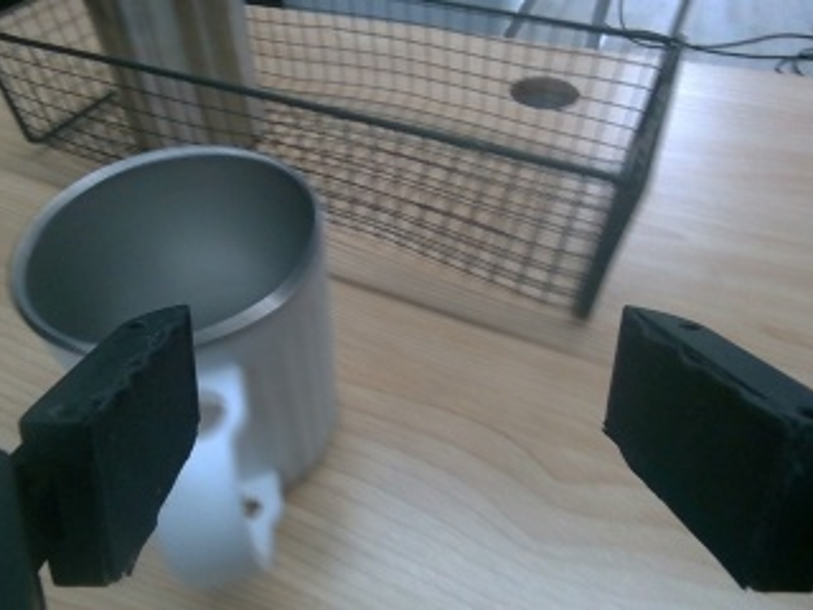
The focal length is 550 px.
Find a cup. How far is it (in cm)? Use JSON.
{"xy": [186, 227], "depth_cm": 20.1}
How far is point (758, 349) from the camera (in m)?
0.241
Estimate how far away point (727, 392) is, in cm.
6.7
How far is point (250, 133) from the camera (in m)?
0.359
